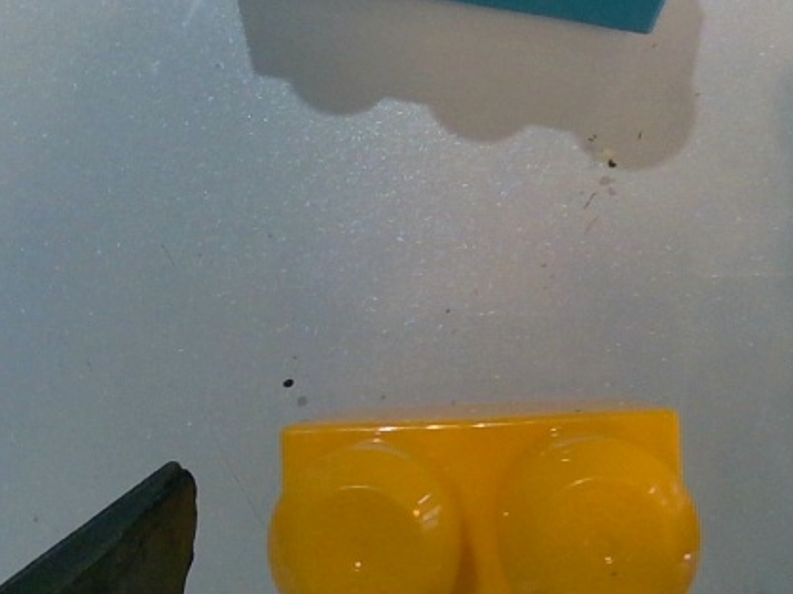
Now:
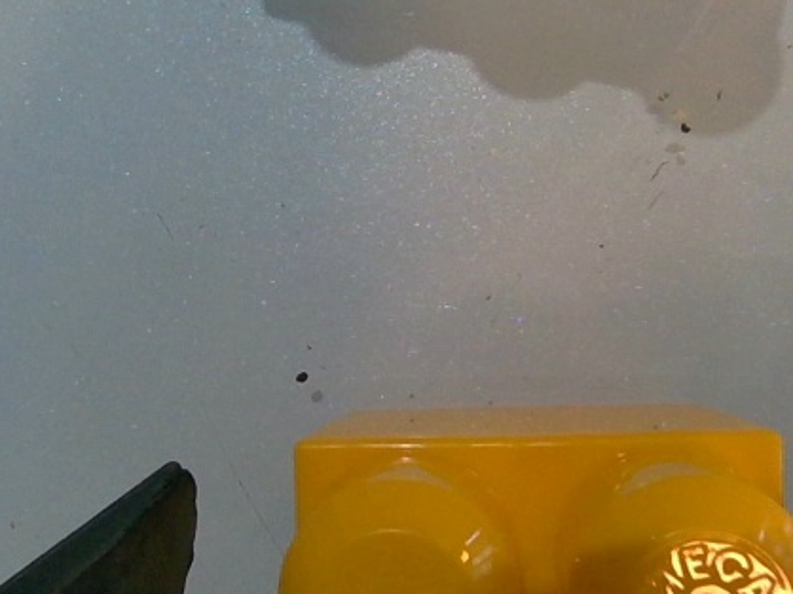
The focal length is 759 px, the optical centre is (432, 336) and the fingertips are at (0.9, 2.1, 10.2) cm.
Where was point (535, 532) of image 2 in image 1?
[477, 495]
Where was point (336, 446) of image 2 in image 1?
[315, 431]
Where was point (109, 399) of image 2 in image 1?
[118, 408]
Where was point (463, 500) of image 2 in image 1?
[418, 468]
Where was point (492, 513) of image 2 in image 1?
[442, 481]
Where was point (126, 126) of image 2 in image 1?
[133, 169]
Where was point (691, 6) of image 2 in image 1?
[616, 61]
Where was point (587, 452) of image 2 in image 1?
[520, 431]
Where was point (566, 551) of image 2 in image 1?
[500, 508]
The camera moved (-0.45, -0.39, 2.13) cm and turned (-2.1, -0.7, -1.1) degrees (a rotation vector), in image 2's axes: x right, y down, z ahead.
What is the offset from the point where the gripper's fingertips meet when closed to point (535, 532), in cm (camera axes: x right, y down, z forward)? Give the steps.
Same point in image 1: (477, 495)
Lens distortion: small
With the camera's turn undone = (477, 495) rotated by (2.1, 0.7, 1.1) degrees = (483, 467)
Parallax in y = 467 - 532 = -65 px
Pixels from centre = 467 - 336 = 131 px
Depth = (focal length * move down - pixels from centre * move ahead) / parallax = (759 * (-0.39) - 131 * 2.13) / (-65) = (-296.01 - 279.03) / (-65) = -575.04 / (-65) = 8.8 cm
Right of the camera = (x - centre x) * depth / focal length = (535 - 432) * 8.8 / 759 = 1.2 cm
Down from the camera = (y - centre y) * depth / focal length = (532 - 336) * 8.8 / 759 = 2.3 cm
Offset = (right, down, depth) - fingertips = (1.2, 2.3, 8.8) - (0.9, 2.1, 10.2) = (0.3, 0.2, -1.4) cm
Between the fingers? yes
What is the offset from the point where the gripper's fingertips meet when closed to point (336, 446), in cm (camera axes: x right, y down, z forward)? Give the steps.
Same point in image 1: (315, 431)
Lens distortion: small
With the camera's turn undone = (315, 431) rotated by (2.1, 0.7, 1.1) degrees = (323, 401)
Parallax in y = 401 - 446 = -45 px
Pixels from centre = 401 - 336 = 65 px
Depth = (focal length * move down - pixels from centre * move ahead) / parallax = (759 * (-0.39) - 65 * 2.13) / (-45) = (-296.01 - 138.45) / (-45) = -434.46 / (-45) = 9.7 cm
Right of the camera = (x - centre x) * depth / focal length = (336 - 432) * 9.7 / 759 = -1.2 cm
Down from the camera = (y - centre y) * depth / focal length = (446 - 336) * 9.7 / 759 = 1.4 cm
Offset = (right, down, depth) - fingertips = (-1.2, 1.4, 9.7) - (0.9, 2.1, 10.2) = (-2.1, -0.7, -0.5) cm
Between the fingers? maybe
